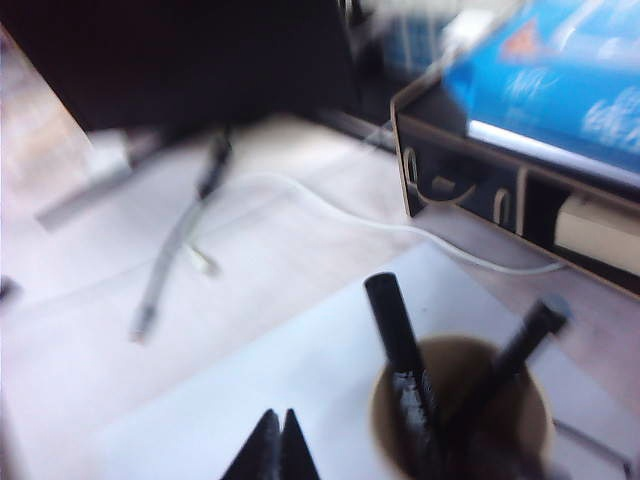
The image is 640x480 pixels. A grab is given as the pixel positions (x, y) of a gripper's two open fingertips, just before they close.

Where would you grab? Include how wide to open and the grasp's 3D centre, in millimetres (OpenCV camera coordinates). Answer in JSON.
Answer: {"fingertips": [[210, 157], [235, 167]], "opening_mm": 49, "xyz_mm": [-123, -91, 543]}

